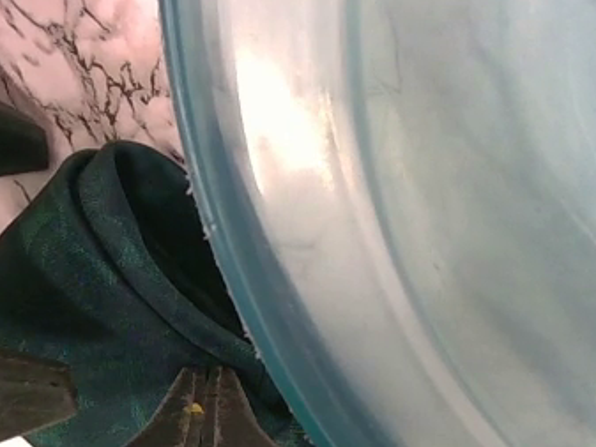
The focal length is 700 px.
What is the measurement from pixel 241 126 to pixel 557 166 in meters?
0.060

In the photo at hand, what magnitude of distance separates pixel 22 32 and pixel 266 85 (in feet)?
0.210

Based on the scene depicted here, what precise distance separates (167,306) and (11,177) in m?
0.068

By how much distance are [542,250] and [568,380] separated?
27mm

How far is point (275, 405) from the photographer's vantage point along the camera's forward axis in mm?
149

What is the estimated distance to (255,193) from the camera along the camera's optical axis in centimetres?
14.7

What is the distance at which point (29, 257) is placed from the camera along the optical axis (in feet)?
0.443

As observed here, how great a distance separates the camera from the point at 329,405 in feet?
0.496

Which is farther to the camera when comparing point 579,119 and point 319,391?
point 319,391

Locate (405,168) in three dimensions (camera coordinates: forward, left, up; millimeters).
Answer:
(140, -21, 10)

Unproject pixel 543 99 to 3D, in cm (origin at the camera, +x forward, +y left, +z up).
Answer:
(12.8, -4.3, 2.1)

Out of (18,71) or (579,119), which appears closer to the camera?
(579,119)

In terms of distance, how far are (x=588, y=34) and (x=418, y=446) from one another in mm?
89

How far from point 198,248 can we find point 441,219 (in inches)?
1.93

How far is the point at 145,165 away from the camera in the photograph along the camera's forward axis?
5.76 inches

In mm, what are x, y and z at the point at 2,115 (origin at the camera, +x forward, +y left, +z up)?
(153, 66, 24)

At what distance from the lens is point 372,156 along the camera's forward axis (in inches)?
5.56

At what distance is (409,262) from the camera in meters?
0.144

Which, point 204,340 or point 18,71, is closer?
point 204,340

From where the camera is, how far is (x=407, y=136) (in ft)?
0.453

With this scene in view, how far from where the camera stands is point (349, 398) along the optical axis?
0.153 m
